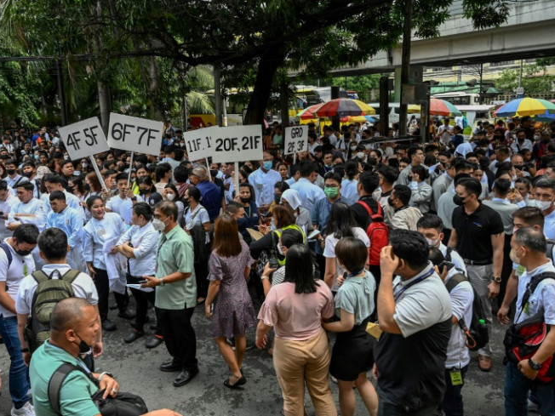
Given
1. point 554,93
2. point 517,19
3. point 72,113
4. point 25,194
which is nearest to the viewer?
point 25,194

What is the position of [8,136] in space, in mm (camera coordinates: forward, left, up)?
(19933, 10893, 2892)

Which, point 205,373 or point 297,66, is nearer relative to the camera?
point 205,373

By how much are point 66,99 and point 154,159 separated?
11.8 metres

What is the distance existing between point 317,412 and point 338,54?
11559mm

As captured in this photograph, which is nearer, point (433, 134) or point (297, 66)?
point (297, 66)

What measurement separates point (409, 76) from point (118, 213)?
9916 millimetres

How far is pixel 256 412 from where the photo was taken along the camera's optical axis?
4487mm

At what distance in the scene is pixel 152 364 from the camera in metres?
5.45

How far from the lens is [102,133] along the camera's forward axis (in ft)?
25.9

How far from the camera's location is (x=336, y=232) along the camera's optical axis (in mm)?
4802

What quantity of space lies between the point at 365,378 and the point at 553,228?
2.68 metres

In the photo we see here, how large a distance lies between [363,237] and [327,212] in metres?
1.65

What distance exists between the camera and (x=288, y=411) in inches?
149

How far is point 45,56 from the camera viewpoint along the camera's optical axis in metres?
13.9

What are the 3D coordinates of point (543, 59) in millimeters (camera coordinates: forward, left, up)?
(36848, -20163, 11289)

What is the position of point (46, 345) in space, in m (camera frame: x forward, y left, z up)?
(2.60, 1.22, -0.73)

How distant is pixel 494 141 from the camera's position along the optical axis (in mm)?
12347

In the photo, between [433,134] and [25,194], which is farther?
[433,134]

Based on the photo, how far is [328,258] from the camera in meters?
4.81

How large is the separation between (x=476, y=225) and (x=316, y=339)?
240cm

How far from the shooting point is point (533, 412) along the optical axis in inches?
170

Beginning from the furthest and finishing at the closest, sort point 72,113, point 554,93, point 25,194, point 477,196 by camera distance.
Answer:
point 554,93 > point 72,113 > point 25,194 > point 477,196
